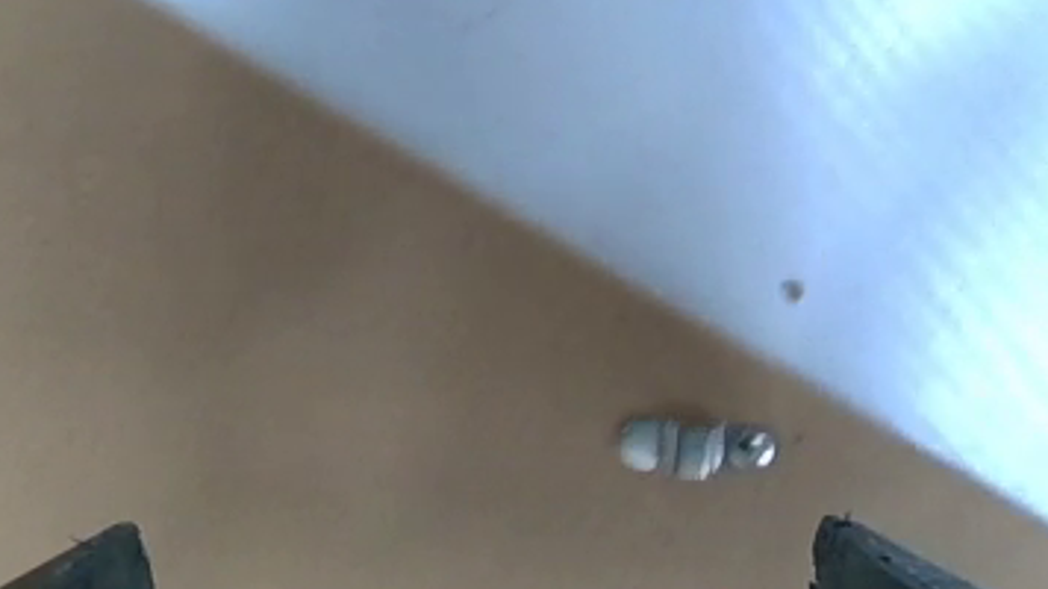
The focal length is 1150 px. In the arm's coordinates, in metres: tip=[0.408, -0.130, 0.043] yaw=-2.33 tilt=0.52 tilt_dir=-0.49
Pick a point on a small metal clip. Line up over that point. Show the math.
Small metal clip: at (678, 449)
Spot straight below the gripper: (513, 464)
Gap right in the image ≈ 0.024 m
Gap up in the image ≈ 0.005 m
Image right, in the arm's axes = (cos(yaw), sin(yaw)) = (cos(-2.33), sin(-2.33)) = (-0.688, -0.725)
Image up, in the arm's axes = (-sin(yaw), cos(yaw)) = (0.725, -0.688)
Move = gap right · image right + gap up · image up = 0.024 · (-0.688, -0.725) + 0.005 · (0.725, -0.688) = (-0.013, -0.021) m
New position = tip + move = (0.408, -0.130) + (-0.013, -0.021) = (0.395, -0.151) m
Length of the move = √((-0.013)² + (-0.021)²) = 0.025 m
Already lined up (within 0.02 m)? 0.025 ≥ 0.02, so no
